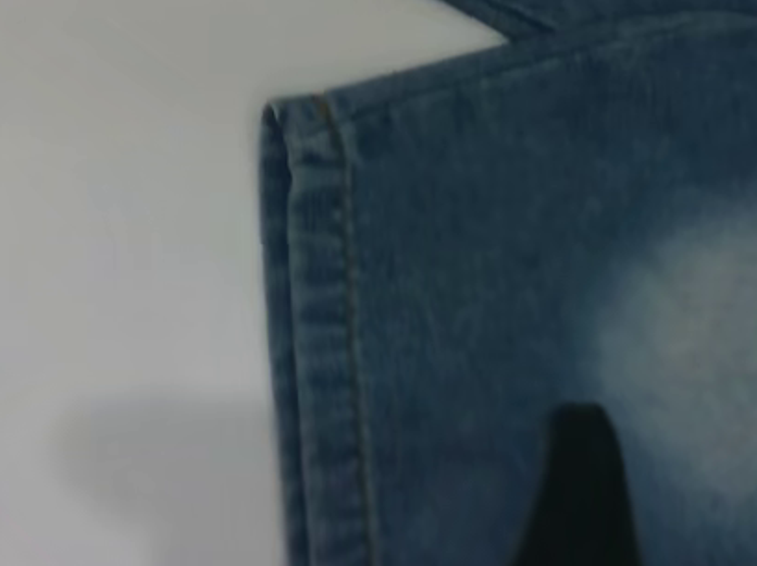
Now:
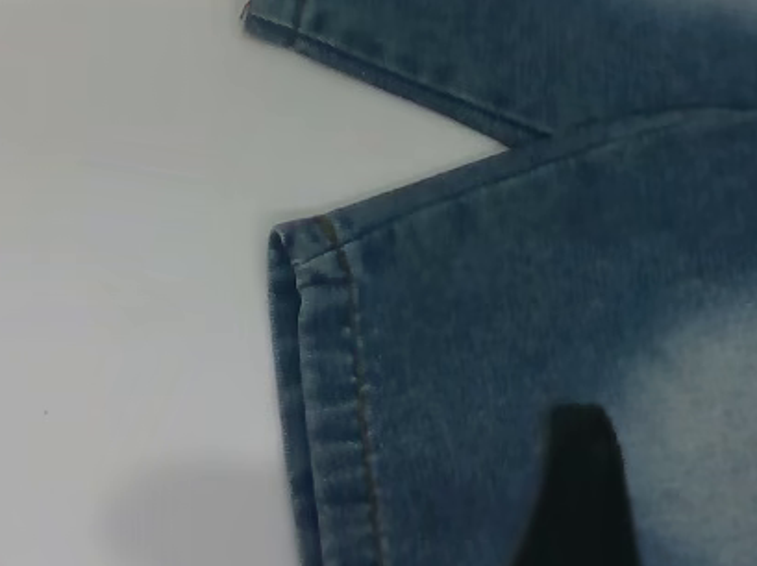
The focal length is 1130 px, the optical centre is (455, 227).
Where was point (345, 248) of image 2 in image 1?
[340, 130]
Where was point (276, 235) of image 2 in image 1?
[270, 111]
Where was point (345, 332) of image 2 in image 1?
[335, 215]
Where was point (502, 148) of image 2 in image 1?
[505, 40]
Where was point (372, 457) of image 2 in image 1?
[357, 344]
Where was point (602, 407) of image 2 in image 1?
[594, 308]
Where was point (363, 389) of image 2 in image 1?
[351, 274]
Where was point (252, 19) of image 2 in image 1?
out of view
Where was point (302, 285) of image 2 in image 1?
[294, 164]
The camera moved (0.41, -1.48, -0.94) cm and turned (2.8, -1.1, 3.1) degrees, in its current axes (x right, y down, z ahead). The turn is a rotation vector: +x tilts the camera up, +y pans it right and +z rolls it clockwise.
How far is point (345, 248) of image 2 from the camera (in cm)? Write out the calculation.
Match in image 1: (340, 130)
Lens distortion: small
With the camera's turn undone = (340, 130) rotated by (-2.8, 1.1, -3.1) degrees = (359, 191)
Disparity in y = 191 - 248 = -57 px
Pixels from centre = 191 - 227 = -36 px
Depth = (focal length · move down - pixels from centre · move ahead) / disparity = (1130 · (-1.48) - (-36) · (-0.94)) / (-57) = (-1672.4 - 33.84) / (-57) = -1706.24 / (-57) = 29.9 cm
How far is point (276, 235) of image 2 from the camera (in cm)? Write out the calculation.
Match in image 1: (270, 111)
Lens distortion: small
With the camera's turn undone = (270, 111) rotated by (-2.8, 1.1, -3.1) degrees = (288, 176)
Disparity in y = 176 - 235 = -59 px
Pixels from centre = 176 - 227 = -51 px
Depth = (focal length · move down - pixels from centre · move ahead) / disparity = (1130 · (-1.48) - (-51) · (-0.94)) / (-59) = (-1672.4 - 47.94) / (-59) = -1720.34 / (-59) = 29.2 cm
